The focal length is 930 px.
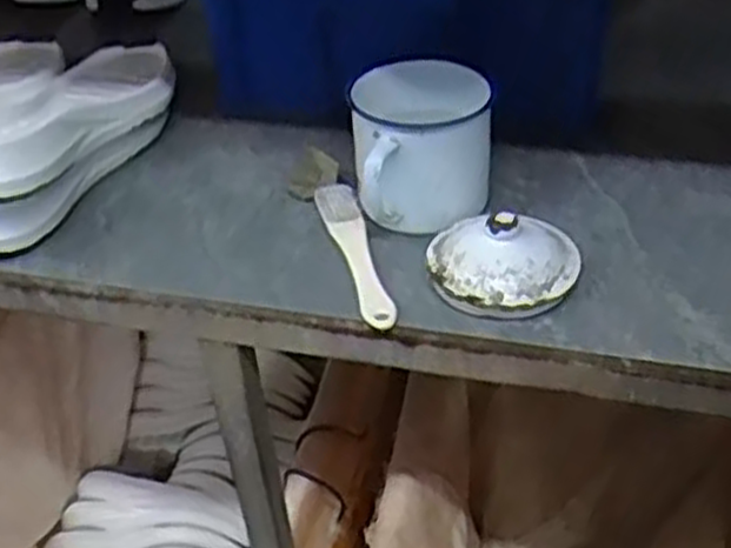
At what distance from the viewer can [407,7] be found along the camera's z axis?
72.6 cm

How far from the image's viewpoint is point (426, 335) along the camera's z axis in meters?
0.60

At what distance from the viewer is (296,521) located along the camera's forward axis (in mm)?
1040

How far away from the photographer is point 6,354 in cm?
120.2

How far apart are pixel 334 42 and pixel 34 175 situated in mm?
263

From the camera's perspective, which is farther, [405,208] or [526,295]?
[405,208]

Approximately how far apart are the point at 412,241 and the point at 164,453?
88.3 cm

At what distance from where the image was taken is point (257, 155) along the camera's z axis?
795 mm

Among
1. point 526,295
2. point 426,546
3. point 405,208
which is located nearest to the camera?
point 526,295

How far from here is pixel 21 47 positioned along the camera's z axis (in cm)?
86.3

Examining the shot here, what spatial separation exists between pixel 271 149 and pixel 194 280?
18.5cm

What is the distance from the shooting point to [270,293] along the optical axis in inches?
25.33

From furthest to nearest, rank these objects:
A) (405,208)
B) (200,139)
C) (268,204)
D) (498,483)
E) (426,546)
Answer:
(498,483) > (426,546) > (200,139) > (268,204) > (405,208)

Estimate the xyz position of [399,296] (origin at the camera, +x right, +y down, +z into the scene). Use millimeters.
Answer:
(23, 16, 634)

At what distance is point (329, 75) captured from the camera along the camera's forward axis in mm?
795

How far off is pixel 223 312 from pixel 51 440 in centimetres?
75.0

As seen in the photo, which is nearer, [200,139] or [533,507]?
[200,139]

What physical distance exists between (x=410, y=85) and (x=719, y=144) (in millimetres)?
355

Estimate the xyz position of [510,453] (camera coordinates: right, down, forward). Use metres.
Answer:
(0.170, 0.211, 1.088)

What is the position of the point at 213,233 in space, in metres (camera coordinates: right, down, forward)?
(-0.113, -0.030, 0.701)

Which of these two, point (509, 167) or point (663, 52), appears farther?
point (663, 52)

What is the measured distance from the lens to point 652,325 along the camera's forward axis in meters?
0.60

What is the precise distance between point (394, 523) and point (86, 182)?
0.44m
